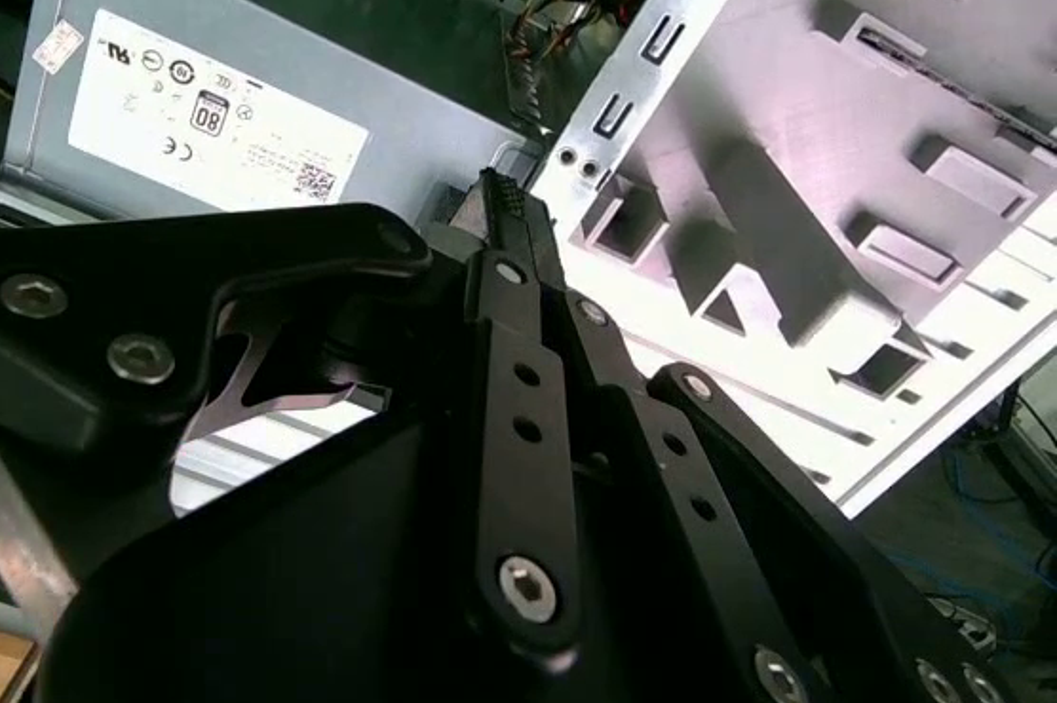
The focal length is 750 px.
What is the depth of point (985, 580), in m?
1.77
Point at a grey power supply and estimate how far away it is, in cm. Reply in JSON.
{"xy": [234, 56], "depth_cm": 20.0}
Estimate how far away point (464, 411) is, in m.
0.09
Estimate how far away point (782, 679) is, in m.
0.06
